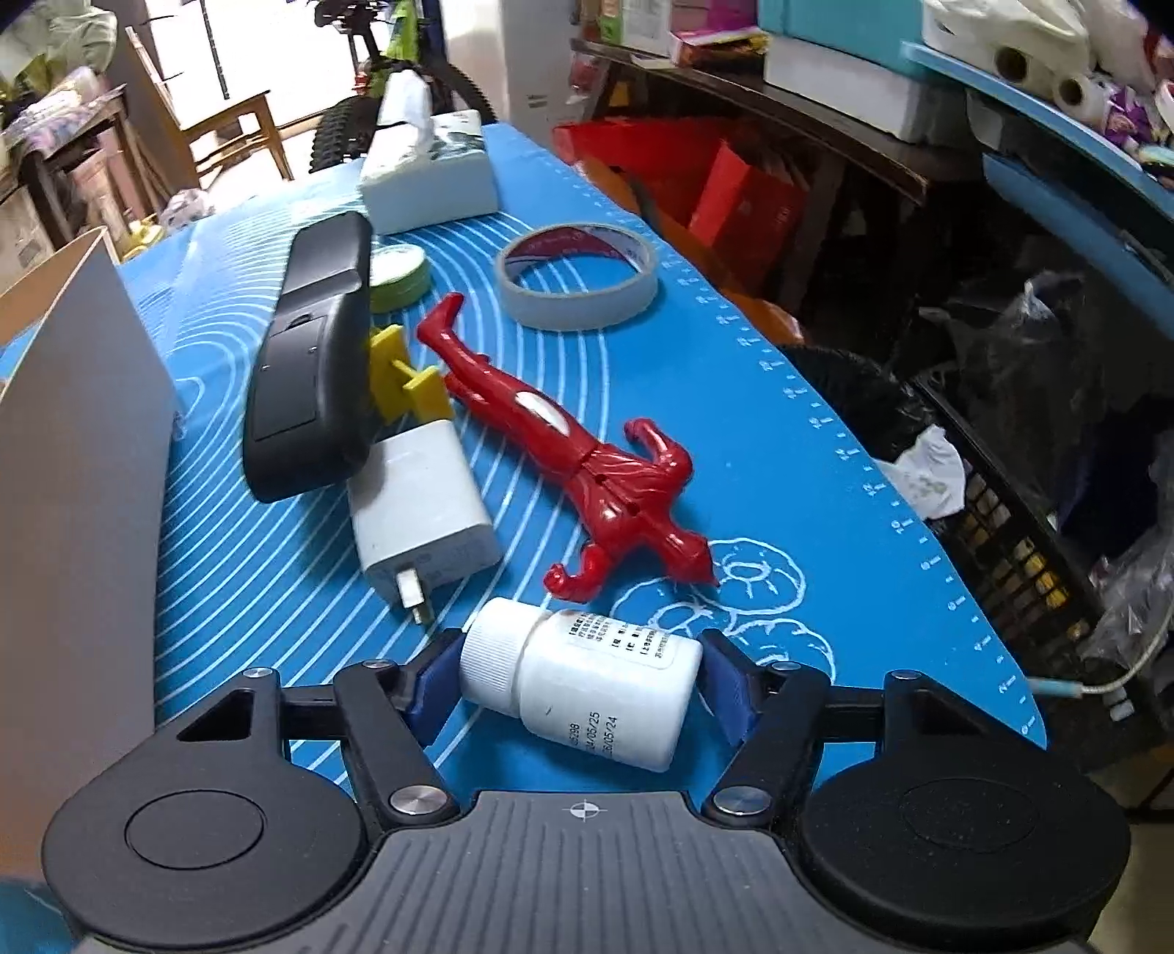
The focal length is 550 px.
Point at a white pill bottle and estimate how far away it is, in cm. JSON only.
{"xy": [605, 687], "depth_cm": 13.1}
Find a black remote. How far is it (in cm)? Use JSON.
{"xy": [312, 422], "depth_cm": 15.9}
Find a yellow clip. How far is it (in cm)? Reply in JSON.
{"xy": [409, 382], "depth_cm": 19.8}
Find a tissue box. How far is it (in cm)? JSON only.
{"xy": [405, 190], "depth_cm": 30.9}
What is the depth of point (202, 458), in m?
0.227
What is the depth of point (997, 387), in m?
0.443
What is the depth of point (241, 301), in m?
0.309
